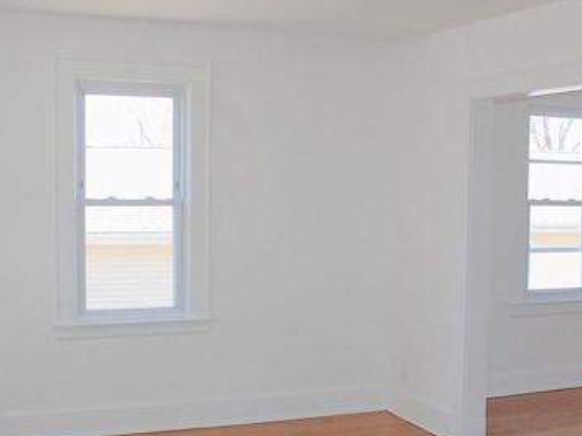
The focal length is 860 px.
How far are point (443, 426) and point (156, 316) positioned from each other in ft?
6.38

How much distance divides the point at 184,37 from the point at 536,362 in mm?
3628

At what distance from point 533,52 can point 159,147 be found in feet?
7.58

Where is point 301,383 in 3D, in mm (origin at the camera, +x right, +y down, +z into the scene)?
(73, 1128, 5754)

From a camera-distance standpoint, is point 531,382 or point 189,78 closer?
point 189,78

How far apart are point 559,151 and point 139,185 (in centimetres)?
332

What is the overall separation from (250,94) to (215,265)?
112 centimetres

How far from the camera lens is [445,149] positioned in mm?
5341

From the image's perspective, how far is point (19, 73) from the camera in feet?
16.5

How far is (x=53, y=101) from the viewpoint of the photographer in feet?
16.7

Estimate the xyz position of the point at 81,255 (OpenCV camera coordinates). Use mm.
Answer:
(-1285, 229, 5239)

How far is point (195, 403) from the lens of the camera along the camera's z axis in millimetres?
5475

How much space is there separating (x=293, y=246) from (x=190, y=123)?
41.7 inches

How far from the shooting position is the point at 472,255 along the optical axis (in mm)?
5137

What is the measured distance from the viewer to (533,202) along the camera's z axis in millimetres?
6548

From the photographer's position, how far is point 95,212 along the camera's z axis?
208 inches

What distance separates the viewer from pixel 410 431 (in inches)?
214

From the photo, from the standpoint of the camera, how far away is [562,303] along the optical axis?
6.66 metres

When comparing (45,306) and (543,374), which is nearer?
(45,306)

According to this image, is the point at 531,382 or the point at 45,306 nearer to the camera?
the point at 45,306

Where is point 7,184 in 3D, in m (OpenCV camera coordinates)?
(-1.66, -0.20, 5.02)
